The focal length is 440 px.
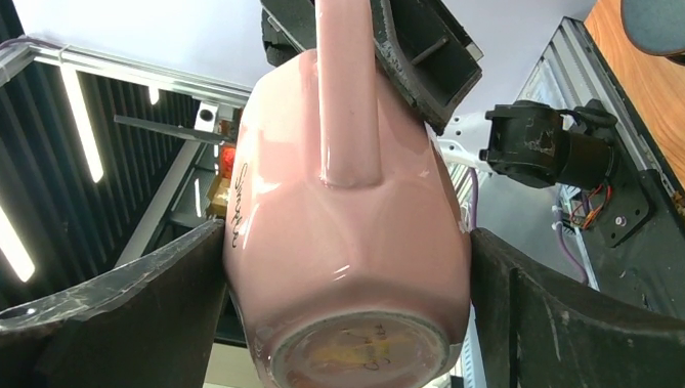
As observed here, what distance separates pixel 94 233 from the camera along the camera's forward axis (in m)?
4.025

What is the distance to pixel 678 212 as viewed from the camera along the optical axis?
15.78 inches

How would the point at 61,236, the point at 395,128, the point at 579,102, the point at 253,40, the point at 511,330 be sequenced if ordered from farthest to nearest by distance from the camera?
1. the point at 61,236
2. the point at 253,40
3. the point at 579,102
4. the point at 395,128
5. the point at 511,330

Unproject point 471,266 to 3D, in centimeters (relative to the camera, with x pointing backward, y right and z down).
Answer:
(-13.1, 3.9, 2.2)

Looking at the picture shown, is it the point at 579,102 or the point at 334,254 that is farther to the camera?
the point at 579,102

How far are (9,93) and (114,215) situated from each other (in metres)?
1.827

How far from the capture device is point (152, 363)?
0.097 m

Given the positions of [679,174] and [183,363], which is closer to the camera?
[183,363]

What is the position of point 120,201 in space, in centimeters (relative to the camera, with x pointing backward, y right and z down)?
(-426.8, -209.9, 6.5)

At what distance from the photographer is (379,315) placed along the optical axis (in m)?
0.105

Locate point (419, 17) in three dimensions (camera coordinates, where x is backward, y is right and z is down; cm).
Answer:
(-19.9, 3.6, -8.2)

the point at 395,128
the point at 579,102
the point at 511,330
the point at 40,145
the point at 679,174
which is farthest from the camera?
the point at 40,145

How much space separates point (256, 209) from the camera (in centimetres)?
11.8

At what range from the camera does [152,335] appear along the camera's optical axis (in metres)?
0.097

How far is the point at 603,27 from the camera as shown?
572 millimetres

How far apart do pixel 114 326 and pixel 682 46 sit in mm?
449

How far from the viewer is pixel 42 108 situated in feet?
9.663

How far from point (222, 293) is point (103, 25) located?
84.7 cm

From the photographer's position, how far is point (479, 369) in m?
0.724

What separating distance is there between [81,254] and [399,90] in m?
4.461

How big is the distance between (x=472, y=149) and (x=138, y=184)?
14.943ft

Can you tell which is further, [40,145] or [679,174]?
[40,145]

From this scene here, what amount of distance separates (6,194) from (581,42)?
128.77 inches
